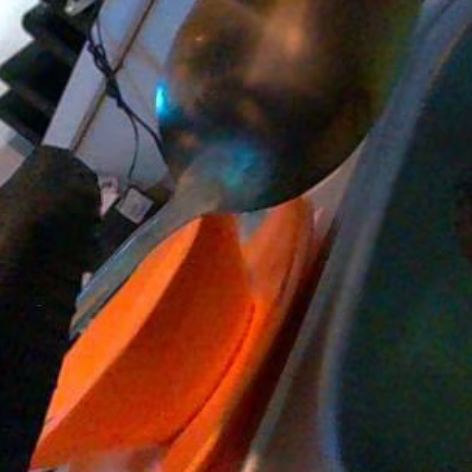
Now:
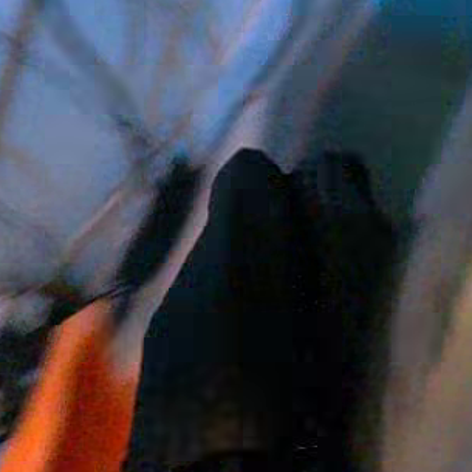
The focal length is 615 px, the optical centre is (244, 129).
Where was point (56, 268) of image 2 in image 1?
[162, 176]
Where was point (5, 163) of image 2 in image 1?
[141, 63]
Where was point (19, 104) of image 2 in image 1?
[166, 7]
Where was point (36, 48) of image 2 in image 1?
out of view
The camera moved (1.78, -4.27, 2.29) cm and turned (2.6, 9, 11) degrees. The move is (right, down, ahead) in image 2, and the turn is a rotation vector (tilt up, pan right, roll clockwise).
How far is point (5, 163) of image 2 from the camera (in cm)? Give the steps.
In image 1: (141, 63)
Lens distortion: small
Corrected for the turn = (141, 63) rotated by (-2.6, -9, -11) degrees = (31, 120)
Parallax in y = 120 − 163 = -43 px
Pixels from centre = 120 − 129 = -9 px
Depth = (focal length × move down − pixels from centre × move ahead) / parallax = (615 × (-4.27) − (-9) × 2.29) / (-43) = (-2626.05 − (-20.61)) / (-43) = -2605.44 / (-43) = 60.6 cm
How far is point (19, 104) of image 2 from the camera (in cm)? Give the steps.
In image 1: (166, 7)
Lens distortion: small
Corrected for the turn = (166, 7) rotated by (-2.6, -9, -11) degrees = (46, 59)
Parallax in y = 59 − 104 = -45 px
Pixels from centre = 59 − 129 = -70 px
Depth = (focal length × move down − pixels from centre × move ahead) / parallax = (615 × (-4.27) − (-70) × 2.29) / (-45) = (-2626.05 − (-160.3)) / (-45) = -2465.75 / (-45) = 54.8 cm
